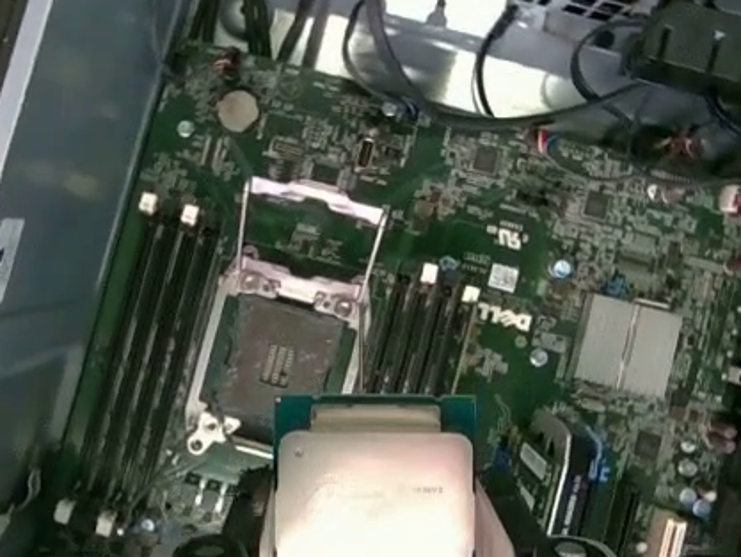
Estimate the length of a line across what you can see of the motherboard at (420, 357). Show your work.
True span ~ 30.5 cm
Edges: (110, 277), (729, 438)
Apparent span = sqrt((729 - 110)**2 + (438 - 277)**2) = 640 px
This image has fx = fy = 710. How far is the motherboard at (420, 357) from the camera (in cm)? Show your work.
Depth = focal length * true span / apparent span = 710 * 30.5 / 640 = 33.8 cm
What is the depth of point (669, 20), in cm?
27.2
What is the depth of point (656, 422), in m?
0.337
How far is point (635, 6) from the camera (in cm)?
32.6
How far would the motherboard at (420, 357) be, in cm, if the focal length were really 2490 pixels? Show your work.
Depth = focal length * true span / apparent span = 2490 * 30.5 / 640 = 118.7 cm
